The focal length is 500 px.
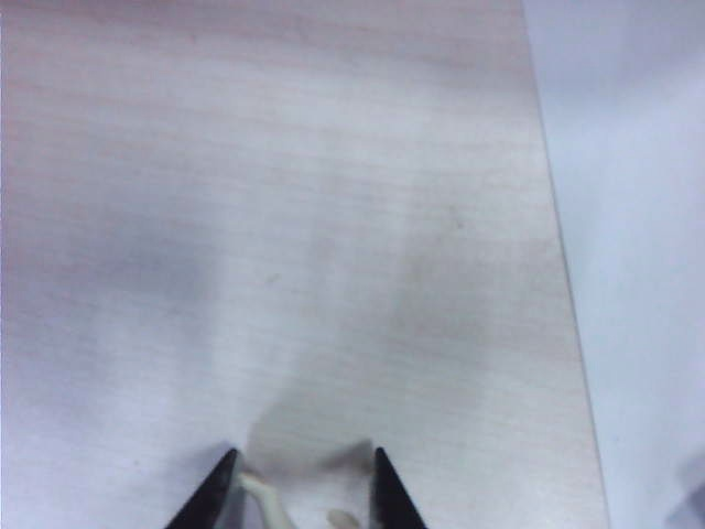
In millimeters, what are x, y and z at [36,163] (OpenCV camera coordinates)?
(-64, -20, 99)

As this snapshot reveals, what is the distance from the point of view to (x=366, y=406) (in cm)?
10.5

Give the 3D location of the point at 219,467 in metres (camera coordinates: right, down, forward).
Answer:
(-0.024, 0.035, 0.086)

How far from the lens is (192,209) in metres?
0.100

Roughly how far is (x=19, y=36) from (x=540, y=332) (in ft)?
0.388

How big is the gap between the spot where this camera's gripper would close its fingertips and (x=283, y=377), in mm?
17

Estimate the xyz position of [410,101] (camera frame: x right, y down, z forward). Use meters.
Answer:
(0.010, -0.031, 0.098)

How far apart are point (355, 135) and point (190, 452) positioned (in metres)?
0.074

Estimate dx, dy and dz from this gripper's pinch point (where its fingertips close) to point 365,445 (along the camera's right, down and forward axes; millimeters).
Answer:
(10, 1, 10)

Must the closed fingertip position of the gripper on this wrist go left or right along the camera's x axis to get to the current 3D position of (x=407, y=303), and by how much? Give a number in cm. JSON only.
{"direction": "right", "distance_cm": 1.9}

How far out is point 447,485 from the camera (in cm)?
10.6

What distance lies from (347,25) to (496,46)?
29 millimetres

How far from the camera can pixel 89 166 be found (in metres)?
0.099

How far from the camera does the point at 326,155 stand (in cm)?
9.9

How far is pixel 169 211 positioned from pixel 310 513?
70mm

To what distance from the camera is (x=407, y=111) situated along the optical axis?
9.8 centimetres

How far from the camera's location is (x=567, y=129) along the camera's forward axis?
0.323 feet

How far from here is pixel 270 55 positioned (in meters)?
0.097

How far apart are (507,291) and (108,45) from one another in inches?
3.61

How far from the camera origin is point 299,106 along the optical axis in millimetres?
98

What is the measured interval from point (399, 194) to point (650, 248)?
52 mm
